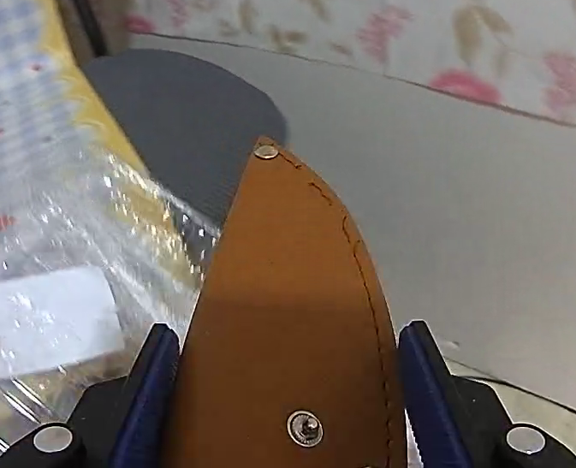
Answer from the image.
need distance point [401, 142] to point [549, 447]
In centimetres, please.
52.3
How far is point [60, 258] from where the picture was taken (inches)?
10.7
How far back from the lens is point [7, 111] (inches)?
17.7
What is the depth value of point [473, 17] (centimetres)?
43.5
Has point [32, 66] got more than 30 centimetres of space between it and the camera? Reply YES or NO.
YES
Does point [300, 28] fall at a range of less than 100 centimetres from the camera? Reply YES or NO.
YES
